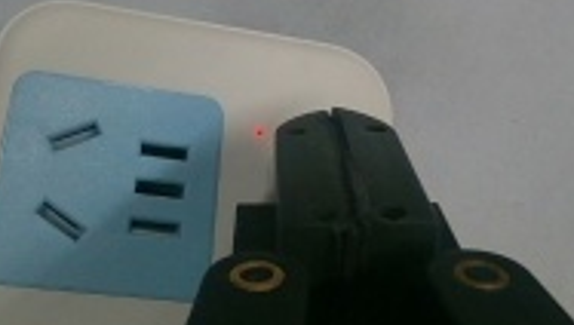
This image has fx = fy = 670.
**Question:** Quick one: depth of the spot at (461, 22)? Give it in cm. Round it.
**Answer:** 17 centimeters.

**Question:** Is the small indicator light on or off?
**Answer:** It is on

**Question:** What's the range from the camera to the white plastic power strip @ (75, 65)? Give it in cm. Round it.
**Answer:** 11 centimeters.

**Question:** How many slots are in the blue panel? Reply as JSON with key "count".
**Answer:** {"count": 5}

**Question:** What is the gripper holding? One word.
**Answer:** Nothing

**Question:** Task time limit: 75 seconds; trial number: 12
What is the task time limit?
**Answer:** 75 seconds

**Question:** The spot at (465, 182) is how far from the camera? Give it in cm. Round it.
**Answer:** 16 centimeters.

